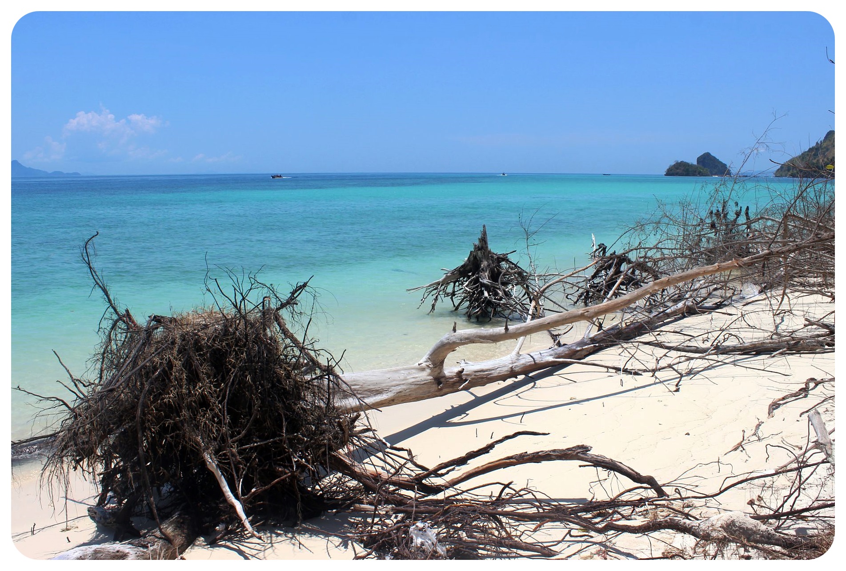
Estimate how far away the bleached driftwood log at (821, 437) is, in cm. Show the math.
Edges: (811, 410), (834, 466)
Physical size ≈ 31.1 cm
Size in the image = √((834 − 811)² + (466 − 410)²) = 61 px
Focal length ≈ 540 px
Distance from the camera = focal length × physical size / size in the image = 540 × 31.1 / 61 = 275.3 cm
